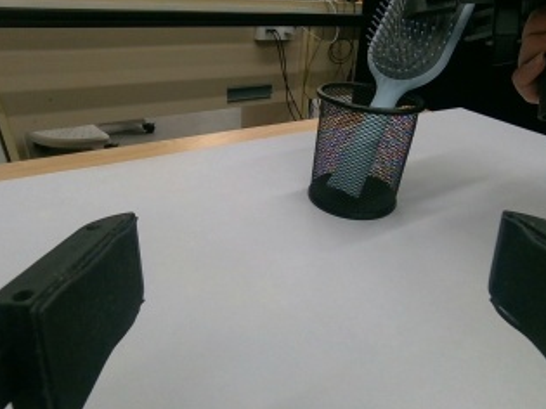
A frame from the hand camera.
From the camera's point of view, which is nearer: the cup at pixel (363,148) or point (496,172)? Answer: the cup at pixel (363,148)
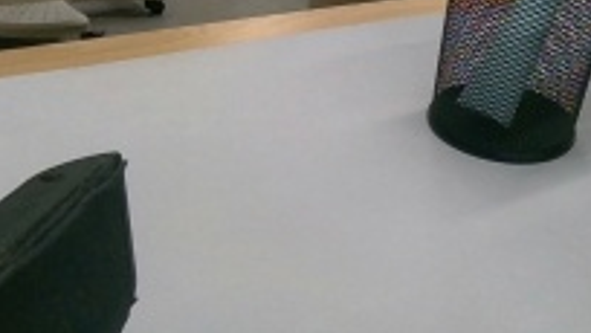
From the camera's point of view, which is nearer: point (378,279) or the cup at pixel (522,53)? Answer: point (378,279)
